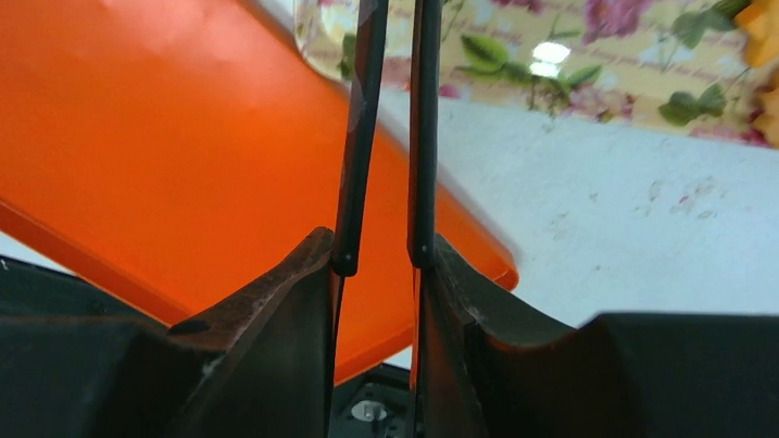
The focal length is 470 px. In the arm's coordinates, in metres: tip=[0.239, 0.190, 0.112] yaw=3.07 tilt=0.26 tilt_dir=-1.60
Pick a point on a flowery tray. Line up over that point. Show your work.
Flowery tray: at (594, 0)
Spot straight below the gripper: (381, 92)
Error right in the picture ≈ 0.092 m
Error up in the picture ≈ 0.047 m
Picture right, in the arm's axes = (cos(yaw), sin(yaw)) = (cos(3.07), sin(3.07)) = (-0.997, 0.072)
Picture up, in the arm's axes = (-sin(yaw), cos(yaw)) = (-0.072, -0.997)
Move = error right * picture right + error up * picture up = 0.092 * (-0.997, 0.072) + 0.047 * (-0.072, -0.997) = (-0.095, -0.040) m
Target = tip + move = (0.239, 0.190) + (-0.095, -0.040) = (0.144, 0.150) m
Distance to move = sqrt((-0.095)^2 + (-0.040)^2) = 0.103 m
Lined up already (within 0.02 m)? 0.103 >= 0.02, so no
